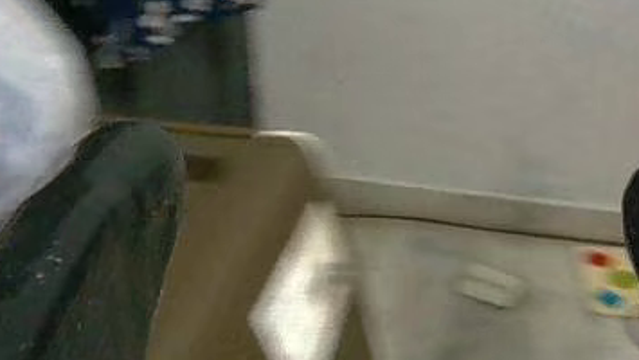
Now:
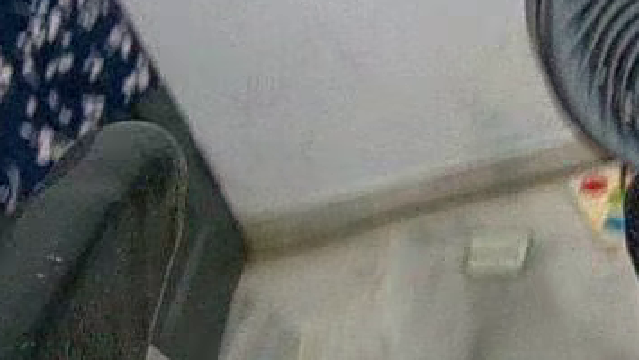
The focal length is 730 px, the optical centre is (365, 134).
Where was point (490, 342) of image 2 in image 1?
[460, 357]
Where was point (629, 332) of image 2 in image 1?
out of view
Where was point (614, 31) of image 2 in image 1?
out of view
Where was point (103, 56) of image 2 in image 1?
out of view
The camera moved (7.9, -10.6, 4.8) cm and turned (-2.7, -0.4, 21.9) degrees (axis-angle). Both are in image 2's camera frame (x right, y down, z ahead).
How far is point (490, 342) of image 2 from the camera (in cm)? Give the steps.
In image 1: (460, 357)
Lens distortion: small
Without the rotation = (460, 357) rotated by (2.7, 0.4, -21.9) degrees = (533, 269)
Parallax in y = 269 - 342 = -73 px
Pixels from centre = 269 - 134 = 135 px
Depth = (focal length * move down - pixels from centre * move ahead) / parallax = (730 * (-10.6) - 135 * 4.8) / (-73) = (-7738 - 648) / (-73) = -8386 / (-73) = 114.9 cm
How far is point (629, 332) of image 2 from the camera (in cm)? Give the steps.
In image 1: out of view, so can't triangulate
Estimated depth ≈ 106.2 cm
